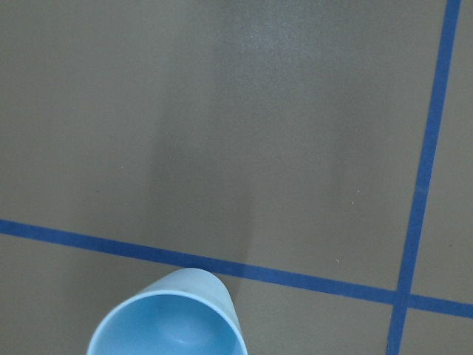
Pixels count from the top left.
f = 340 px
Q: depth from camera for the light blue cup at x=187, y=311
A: 23.6 cm
